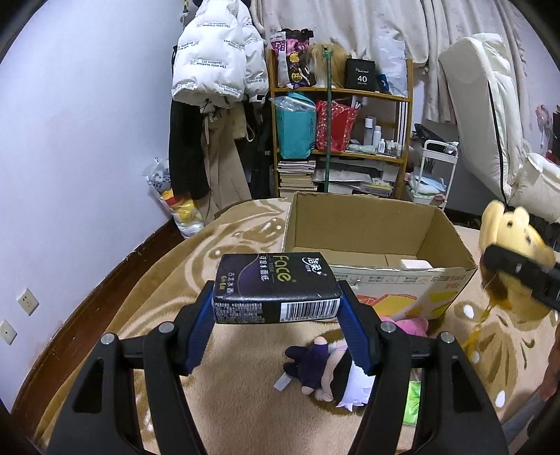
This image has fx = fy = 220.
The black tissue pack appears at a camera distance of 10.3cm.
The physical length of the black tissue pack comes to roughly 6.3cm.
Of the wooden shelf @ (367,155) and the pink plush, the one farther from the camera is the wooden shelf.
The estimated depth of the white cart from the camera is 92.6cm.
